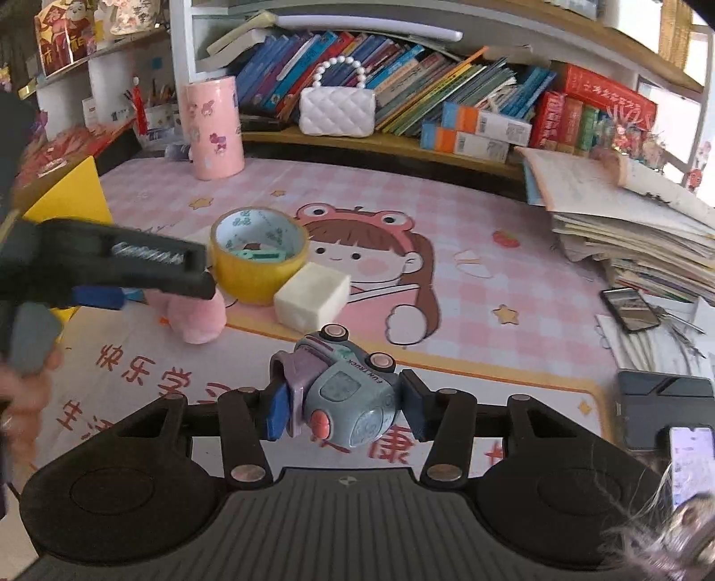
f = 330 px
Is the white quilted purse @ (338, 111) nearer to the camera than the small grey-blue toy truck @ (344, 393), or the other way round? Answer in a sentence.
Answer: That would be the small grey-blue toy truck.
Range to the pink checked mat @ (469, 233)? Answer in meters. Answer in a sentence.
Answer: The depth is 0.382 m.
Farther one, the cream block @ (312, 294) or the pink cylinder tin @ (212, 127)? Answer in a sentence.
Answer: The pink cylinder tin is the farther one.
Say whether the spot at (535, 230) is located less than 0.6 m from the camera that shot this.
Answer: yes
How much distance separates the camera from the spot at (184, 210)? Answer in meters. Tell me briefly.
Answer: Depth: 0.412 m.
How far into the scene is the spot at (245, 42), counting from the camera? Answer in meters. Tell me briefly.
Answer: Roughly 0.456 m.
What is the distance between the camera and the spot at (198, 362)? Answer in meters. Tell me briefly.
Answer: 0.235 m from the camera.
